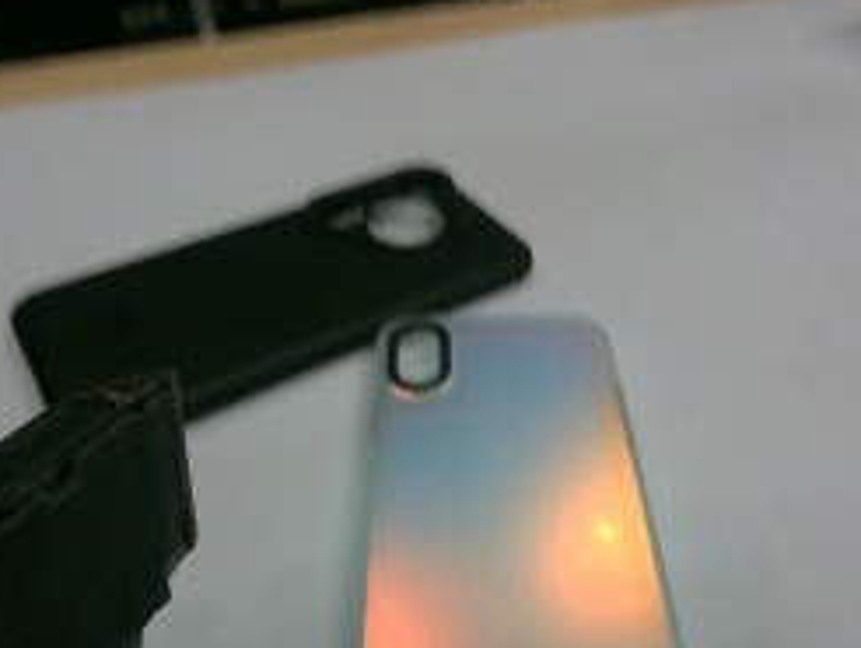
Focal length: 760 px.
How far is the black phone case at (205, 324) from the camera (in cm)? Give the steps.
True span ≈ 15.7 cm
Edge pixels: (40, 381), (497, 225)
Span in pixels = √((497 - 40)² + (381 - 225)²) = 483 px
Depth = focal length · true span / span in pixels = 760 · 15.7 / 483 = 24.7 cm
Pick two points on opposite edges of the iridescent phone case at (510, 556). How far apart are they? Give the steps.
True span ≈ 7.3 cm
Edge pixels: (369, 556), (656, 556)
Span in pixels = 656 - 369 = 287 px
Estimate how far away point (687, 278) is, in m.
0.280
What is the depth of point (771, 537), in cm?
20.3
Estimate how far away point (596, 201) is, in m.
0.313
